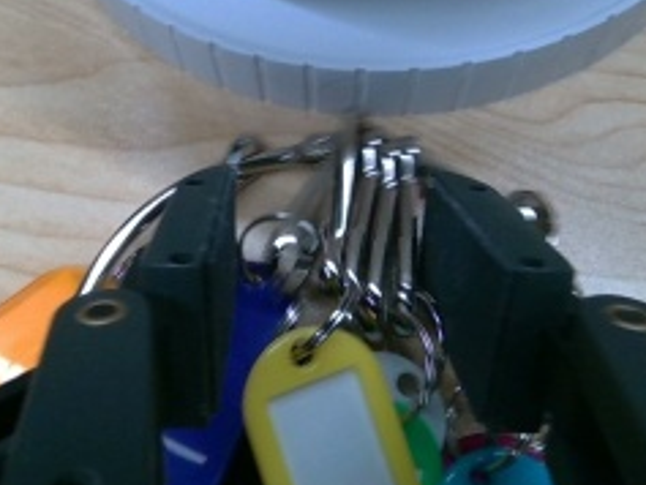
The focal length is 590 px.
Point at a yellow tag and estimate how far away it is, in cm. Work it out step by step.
Pixel: (325, 434)
Opposite edges: (258, 460), (396, 416)
Apparent size = sqrt((396 - 258)**2 + (460 - 416)**2) = 145 px
Physical size ~ 2.1 cm
Distance from the camera = focal length * physical size / apparent size = 590 * 2.1 / 145 = 8.5 cm
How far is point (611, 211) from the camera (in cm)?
11.3
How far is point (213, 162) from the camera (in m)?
0.124
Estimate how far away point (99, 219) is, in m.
0.121
